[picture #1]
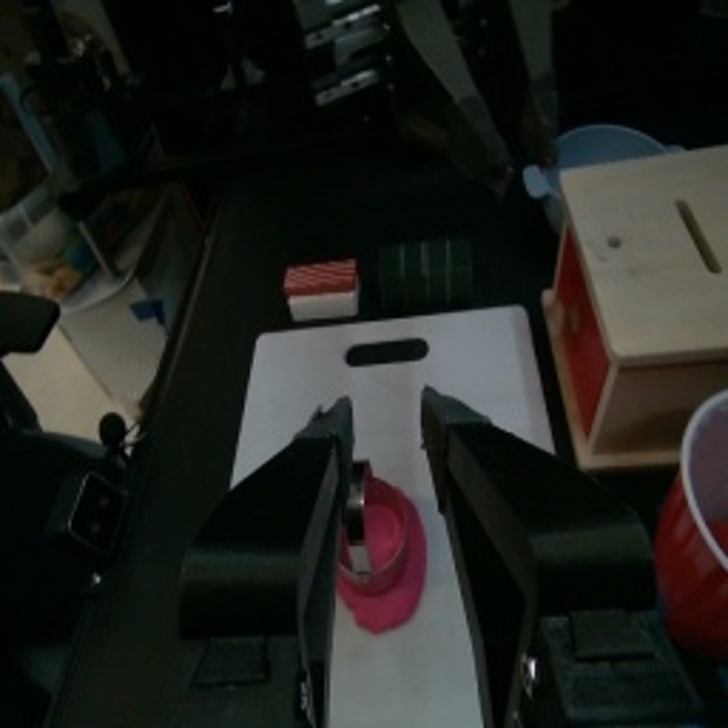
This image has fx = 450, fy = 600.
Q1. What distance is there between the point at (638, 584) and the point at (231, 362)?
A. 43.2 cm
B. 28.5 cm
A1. A

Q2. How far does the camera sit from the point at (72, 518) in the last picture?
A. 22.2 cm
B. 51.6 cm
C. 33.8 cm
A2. C

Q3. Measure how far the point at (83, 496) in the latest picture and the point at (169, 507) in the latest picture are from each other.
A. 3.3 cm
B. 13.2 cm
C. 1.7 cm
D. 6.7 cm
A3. D

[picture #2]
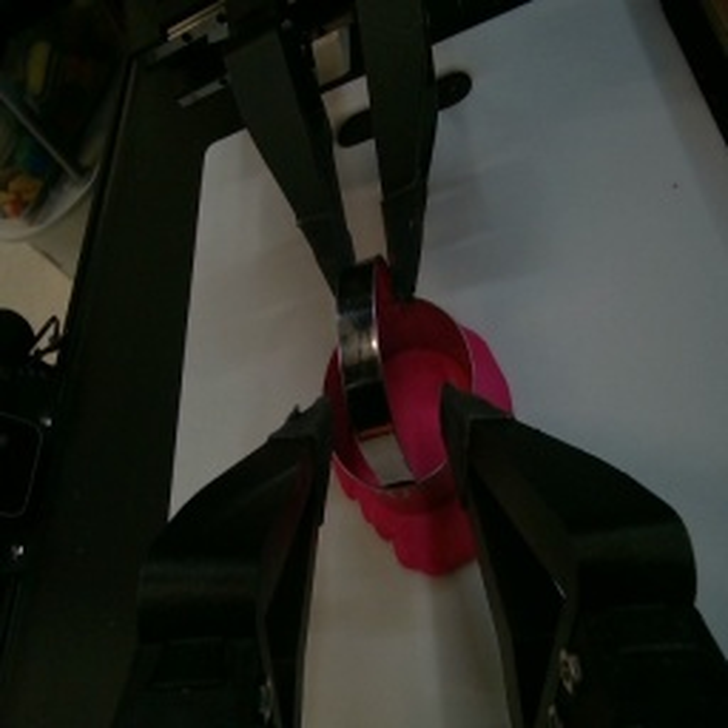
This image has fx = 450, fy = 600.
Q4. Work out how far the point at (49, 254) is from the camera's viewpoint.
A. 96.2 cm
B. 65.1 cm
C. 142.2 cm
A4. A

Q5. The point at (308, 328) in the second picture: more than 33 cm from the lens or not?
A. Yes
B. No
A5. B

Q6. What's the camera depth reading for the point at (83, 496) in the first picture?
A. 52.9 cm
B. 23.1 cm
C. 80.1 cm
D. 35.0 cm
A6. D

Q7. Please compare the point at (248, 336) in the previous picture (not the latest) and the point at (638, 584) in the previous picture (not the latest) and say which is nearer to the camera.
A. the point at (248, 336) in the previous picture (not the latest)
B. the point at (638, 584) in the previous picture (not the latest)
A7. B

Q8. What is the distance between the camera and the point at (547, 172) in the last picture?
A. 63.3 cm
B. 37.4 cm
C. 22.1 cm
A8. C

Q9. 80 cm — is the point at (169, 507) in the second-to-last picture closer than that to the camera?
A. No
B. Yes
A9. B

